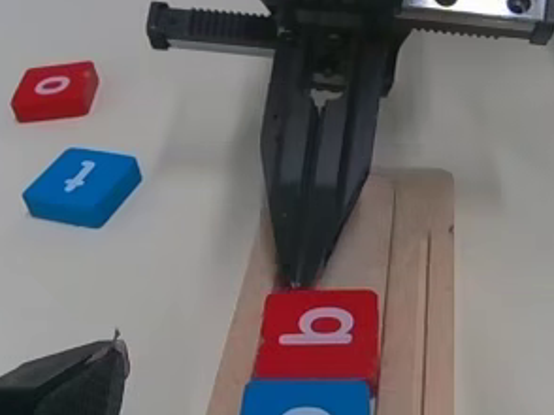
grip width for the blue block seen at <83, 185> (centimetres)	3
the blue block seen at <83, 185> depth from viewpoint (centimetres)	25
